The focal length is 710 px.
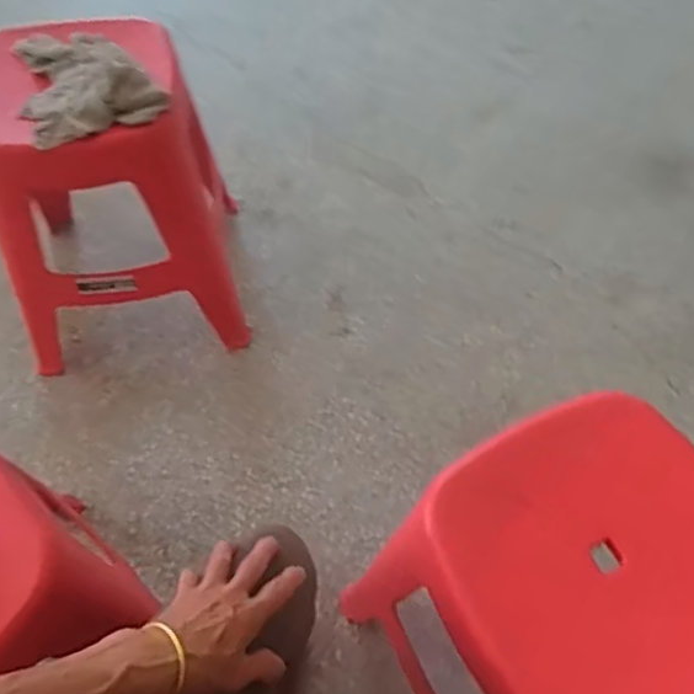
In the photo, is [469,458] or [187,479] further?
[187,479]

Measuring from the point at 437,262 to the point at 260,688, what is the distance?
1071mm

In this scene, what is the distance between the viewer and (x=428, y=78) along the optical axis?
1.97 m

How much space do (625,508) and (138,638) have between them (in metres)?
0.46

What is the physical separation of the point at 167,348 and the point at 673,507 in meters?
0.96

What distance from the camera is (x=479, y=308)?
54.31 inches

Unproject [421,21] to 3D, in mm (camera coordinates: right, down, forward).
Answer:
(225, -982, 2104)

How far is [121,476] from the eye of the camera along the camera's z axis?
1238 millimetres

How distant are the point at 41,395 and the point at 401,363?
2.158 ft

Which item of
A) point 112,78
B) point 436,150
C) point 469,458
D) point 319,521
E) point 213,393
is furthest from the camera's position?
point 436,150

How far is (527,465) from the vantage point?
0.72 metres

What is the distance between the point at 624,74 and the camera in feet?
6.76

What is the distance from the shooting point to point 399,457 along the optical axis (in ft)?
4.12

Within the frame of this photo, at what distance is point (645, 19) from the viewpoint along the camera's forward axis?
2.17 meters

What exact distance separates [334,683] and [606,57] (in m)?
1.89

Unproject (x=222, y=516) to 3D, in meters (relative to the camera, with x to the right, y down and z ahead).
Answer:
(-0.203, 0.275, 1.189)

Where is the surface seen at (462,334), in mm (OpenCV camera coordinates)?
(219, -25, 1352)

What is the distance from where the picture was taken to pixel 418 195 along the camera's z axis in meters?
1.59

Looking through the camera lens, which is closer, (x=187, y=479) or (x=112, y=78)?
(x=112, y=78)

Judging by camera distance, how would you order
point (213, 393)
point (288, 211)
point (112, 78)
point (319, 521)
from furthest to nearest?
1. point (288, 211)
2. point (213, 393)
3. point (319, 521)
4. point (112, 78)

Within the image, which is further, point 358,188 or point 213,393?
point 358,188

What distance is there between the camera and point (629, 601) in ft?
2.17

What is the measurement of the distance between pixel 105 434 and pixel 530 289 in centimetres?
86.3
